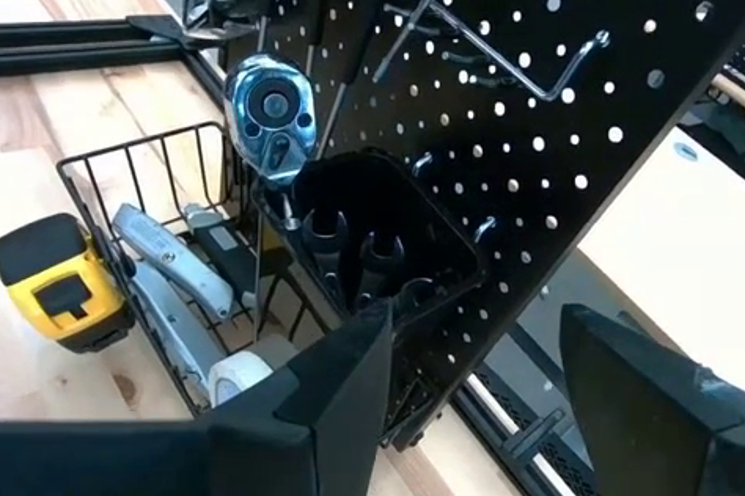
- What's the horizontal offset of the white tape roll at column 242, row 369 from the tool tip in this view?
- 12.1 centimetres left, roughly.
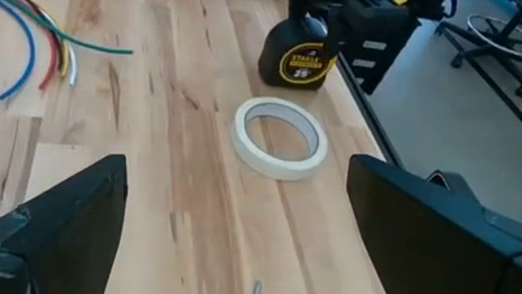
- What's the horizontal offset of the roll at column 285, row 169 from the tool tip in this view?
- 6.4 centimetres right, roughly.
